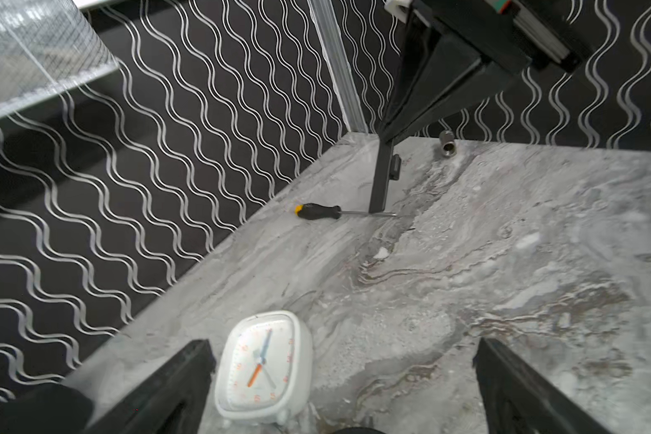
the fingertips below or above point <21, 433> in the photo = above
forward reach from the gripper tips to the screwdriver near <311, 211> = 37.1 centimeters
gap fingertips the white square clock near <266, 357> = 22.9 centimeters
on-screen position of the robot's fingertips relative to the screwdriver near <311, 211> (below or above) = below
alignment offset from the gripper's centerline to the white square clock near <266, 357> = left: 8.0 centimeters, down: 17.5 centimeters
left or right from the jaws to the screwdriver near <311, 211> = left
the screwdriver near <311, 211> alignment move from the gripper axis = left: 6.0 centimeters, down: 15.3 centimeters
